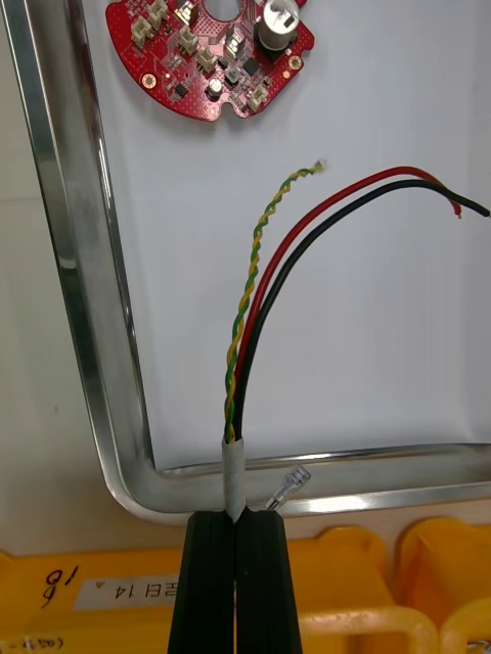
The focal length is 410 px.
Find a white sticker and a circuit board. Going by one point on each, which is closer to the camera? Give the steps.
White sticker: at (132, 591), depth: about 23.4 cm
Circuit board: at (181, 57), depth: about 18.0 cm
Compare the depths: 18.0 < 23.4
Answer: circuit board
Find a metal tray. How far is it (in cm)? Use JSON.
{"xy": [51, 53], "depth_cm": 17.3}
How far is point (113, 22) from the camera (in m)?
0.175
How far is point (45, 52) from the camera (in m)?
0.170
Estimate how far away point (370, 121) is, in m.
0.199
